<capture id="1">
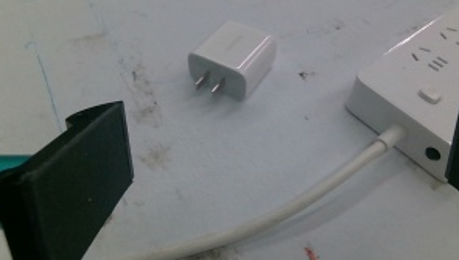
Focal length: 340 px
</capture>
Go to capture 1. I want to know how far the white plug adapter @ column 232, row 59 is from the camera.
22.6cm
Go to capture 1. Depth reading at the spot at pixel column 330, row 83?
25.3cm
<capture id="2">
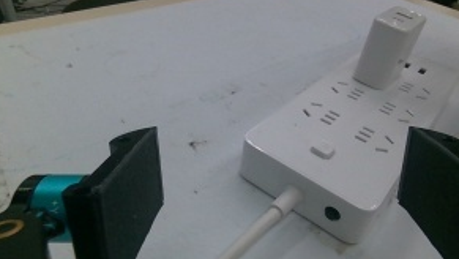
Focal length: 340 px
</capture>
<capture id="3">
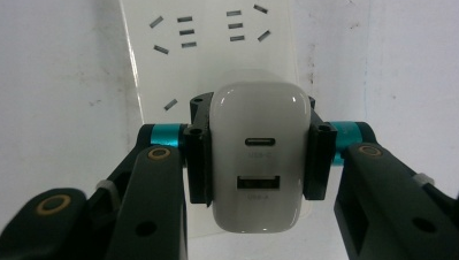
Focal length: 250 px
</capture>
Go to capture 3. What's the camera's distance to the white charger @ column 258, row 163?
7.5cm
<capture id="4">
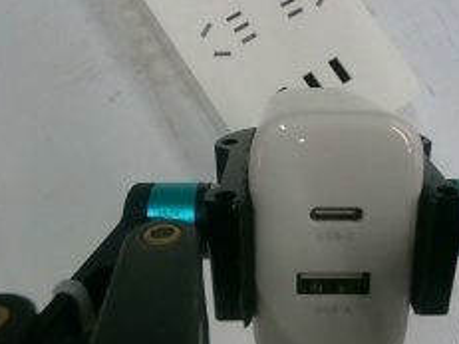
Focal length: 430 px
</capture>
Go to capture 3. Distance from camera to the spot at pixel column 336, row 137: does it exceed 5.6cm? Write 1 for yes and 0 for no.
1
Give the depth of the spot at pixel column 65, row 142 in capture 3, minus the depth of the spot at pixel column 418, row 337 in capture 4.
-3.5cm
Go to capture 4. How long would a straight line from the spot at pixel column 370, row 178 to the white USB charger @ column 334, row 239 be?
1.5cm
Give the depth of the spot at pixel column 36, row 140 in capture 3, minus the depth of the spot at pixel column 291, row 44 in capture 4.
-4.1cm
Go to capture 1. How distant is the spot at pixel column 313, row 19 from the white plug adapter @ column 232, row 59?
12.3cm
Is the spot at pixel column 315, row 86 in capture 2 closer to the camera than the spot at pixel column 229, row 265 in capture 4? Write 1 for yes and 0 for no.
0
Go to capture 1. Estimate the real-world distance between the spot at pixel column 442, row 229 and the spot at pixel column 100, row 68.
25.2cm
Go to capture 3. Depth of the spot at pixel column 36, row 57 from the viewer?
14.8cm
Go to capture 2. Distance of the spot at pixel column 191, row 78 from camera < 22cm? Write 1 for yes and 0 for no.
0
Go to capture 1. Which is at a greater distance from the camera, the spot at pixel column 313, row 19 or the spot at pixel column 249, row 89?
the spot at pixel column 313, row 19
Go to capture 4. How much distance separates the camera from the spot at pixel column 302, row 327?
9.3cm
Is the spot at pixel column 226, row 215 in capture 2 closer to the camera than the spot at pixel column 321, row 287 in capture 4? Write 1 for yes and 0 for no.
0
